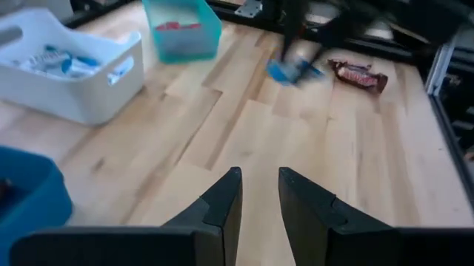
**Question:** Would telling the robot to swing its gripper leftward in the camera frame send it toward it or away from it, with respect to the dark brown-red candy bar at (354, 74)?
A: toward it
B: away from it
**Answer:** B

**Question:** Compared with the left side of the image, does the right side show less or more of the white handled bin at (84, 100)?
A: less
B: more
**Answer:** A

